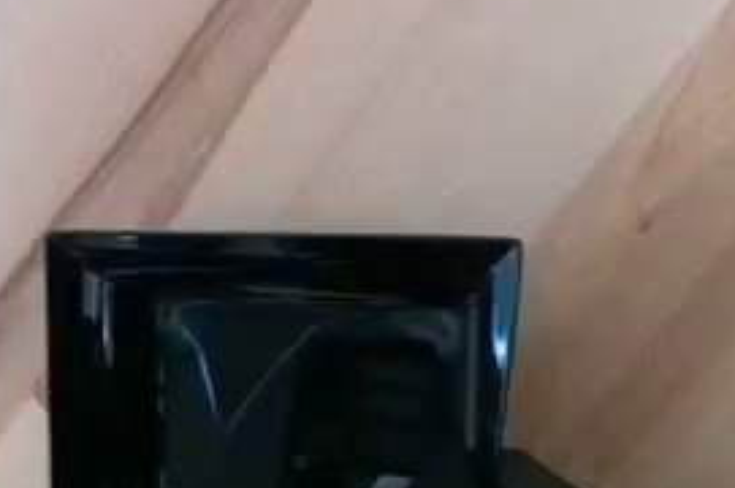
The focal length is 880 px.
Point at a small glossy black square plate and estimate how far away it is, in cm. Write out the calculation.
Location: (275, 361)
Endpoints: (52, 447), (500, 447)
Apparent size = 500 - 52 = 448 px
Physical size ≈ 5.7 cm
Distance = focal length × physical size / apparent size = 880 × 5.7 / 448 = 11.2 cm
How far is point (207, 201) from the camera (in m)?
0.12
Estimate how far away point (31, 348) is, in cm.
13.0
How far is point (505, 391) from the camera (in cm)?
10.7
